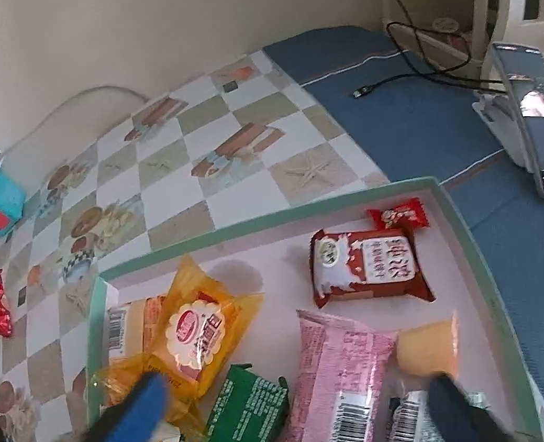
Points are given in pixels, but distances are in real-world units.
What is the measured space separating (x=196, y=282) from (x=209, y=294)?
0.01 metres

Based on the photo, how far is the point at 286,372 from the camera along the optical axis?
7.56 inches

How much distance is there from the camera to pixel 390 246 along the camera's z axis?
7.85 inches

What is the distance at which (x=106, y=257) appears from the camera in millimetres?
302

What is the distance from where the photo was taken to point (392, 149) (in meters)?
0.29

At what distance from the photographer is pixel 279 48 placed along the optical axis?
1.557 ft

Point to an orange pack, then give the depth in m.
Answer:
(197, 329), 0.169 m

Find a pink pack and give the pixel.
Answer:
[335, 397]

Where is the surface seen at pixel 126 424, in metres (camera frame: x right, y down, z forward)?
(-0.043, 0.055, 0.071)

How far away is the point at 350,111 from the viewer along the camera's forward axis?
33.3cm

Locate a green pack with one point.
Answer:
[246,428]

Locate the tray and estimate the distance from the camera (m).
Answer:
[470, 249], 0.186 m

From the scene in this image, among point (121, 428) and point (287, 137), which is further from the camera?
point (287, 137)

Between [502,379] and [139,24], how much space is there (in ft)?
1.90

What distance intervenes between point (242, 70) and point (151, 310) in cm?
36.9

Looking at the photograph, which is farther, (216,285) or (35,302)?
(35,302)

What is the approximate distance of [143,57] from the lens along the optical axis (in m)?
0.43

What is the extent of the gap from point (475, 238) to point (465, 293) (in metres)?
0.05

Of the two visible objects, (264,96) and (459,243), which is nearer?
(459,243)

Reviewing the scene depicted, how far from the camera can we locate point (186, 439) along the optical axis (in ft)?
0.52

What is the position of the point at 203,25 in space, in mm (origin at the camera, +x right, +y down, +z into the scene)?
(-109, -312, 432)
